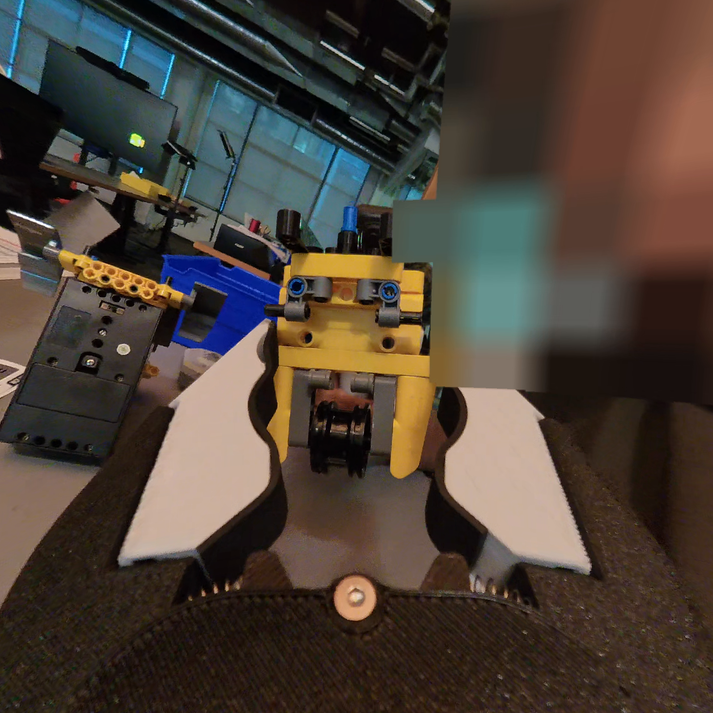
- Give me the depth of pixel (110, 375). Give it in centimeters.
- Approx. 23.3 cm.
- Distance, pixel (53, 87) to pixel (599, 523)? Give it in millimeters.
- Approx. 6064 mm.
